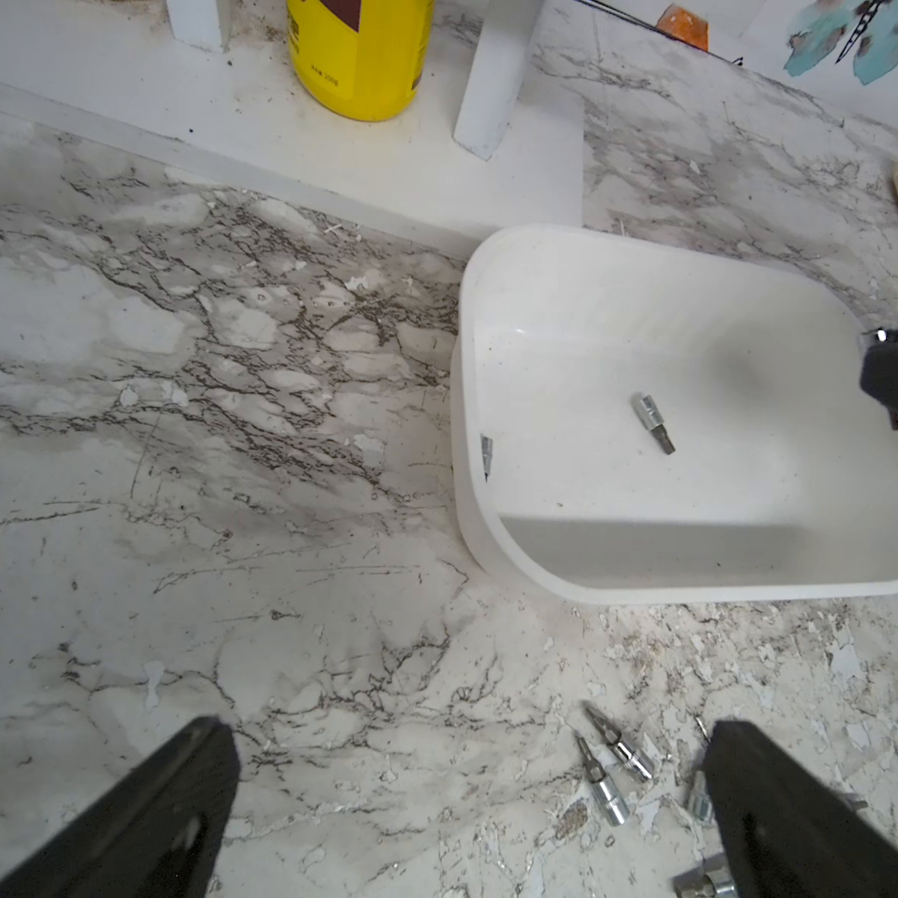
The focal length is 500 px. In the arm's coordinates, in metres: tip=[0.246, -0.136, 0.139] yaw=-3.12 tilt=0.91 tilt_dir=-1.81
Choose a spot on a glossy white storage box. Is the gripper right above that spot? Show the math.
Glossy white storage box: at (783, 506)
Going straight down, the gripper lands at: (371, 710)
Gap right in the picture: about 0.241 m
Gap up in the picture: about 0.103 m
Picture right, in the arm's axes = (cos(yaw), sin(yaw)) = (cos(-3.12), sin(-3.12)) = (-1.000, -0.022)
Picture up, in the arm's axes = (-sin(yaw), cos(yaw)) = (0.022, -1.000)
Move = gap right * picture right + gap up * picture up = 0.241 * (-1.000, -0.022) + 0.103 * (0.022, -1.000) = (-0.239, -0.108) m
New position = tip + move = (0.246, -0.136) + (-0.239, -0.108) = (0.007, -0.244) m
Distance to move = sqrt((-0.239)^2 + (-0.108)^2) = 0.262 m
Lined up (within 0.02 m)? 0.262 >= 0.02, so no
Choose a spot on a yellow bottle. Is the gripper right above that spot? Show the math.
Yellow bottle: at (359, 42)
Going straight down, the gripper lands at: (371, 710)
Gap right in the picture: about -0.036 m
Gap up in the picture: about 0.278 m
Picture right, in the arm's axes = (cos(yaw), sin(yaw)) = (cos(-3.12), sin(-3.12)) = (-1.000, -0.022)
Picture up, in the arm's axes = (-sin(yaw), cos(yaw)) = (0.022, -1.000)
Move = gap right * picture right + gap up * picture up = -0.036 * (-1.000, -0.022) + 0.278 * (0.022, -1.000) = (0.042, -0.277) m
New position = tip + move = (0.246, -0.136) + (0.042, -0.277) = (0.288, -0.413) m
Distance to move = sqrt(0.042^2 + (-0.277)^2) = 0.280 m
Lined up (within 0.02 m)? 0.280 >= 0.02, so no
